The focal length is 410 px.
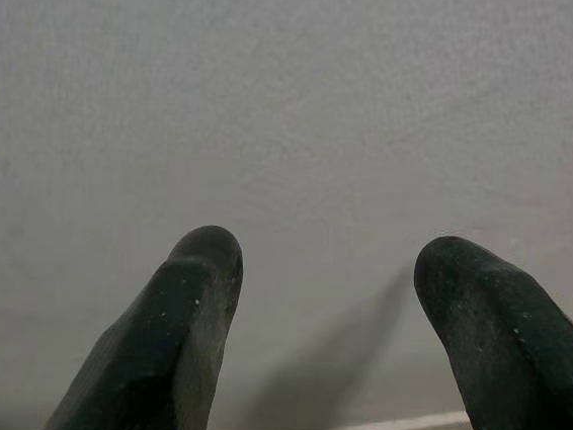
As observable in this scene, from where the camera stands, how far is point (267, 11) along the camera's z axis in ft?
0.518

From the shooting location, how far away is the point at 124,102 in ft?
0.593

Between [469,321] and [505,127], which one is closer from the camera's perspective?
[469,321]

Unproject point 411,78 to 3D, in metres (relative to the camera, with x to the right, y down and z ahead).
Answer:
(0.056, -0.061, 0.183)

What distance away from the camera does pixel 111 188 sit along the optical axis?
0.705 feet

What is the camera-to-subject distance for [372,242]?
265 millimetres

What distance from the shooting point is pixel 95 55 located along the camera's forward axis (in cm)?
16.5

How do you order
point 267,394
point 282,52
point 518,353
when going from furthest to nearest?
point 267,394, point 282,52, point 518,353

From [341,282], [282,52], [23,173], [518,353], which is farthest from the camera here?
[341,282]

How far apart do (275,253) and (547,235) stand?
187 mm

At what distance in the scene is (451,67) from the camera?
0.592 feet

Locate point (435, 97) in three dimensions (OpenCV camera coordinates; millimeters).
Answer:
(70, -55, 191)

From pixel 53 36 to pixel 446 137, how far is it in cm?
18.0

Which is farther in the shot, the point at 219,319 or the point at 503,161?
the point at 503,161

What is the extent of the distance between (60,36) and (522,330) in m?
0.179

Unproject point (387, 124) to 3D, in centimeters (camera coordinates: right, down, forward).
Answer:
(4.9, -4.4, 20.0)

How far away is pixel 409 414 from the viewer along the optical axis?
0.570 meters

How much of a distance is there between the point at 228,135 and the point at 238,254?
10.9cm

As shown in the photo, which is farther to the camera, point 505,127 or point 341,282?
point 341,282

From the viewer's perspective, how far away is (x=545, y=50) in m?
0.178

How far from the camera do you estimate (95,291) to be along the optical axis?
0.911 feet

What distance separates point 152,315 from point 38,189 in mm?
183

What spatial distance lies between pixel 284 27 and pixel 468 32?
0.078 meters
